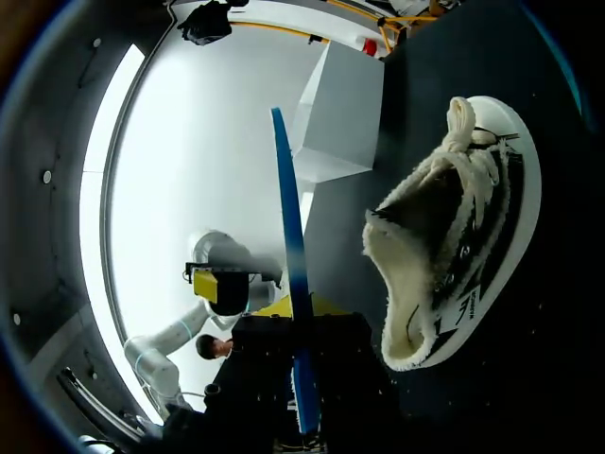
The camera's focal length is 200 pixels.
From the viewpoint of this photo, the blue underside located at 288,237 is 10 centimetres away.
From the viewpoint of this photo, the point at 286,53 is 133 centimetres away.
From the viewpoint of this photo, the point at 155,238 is 144 centimetres away.
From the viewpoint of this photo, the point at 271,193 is 158 centimetres away.
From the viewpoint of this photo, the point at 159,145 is 131 centimetres away.
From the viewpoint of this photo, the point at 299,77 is 141 centimetres away.
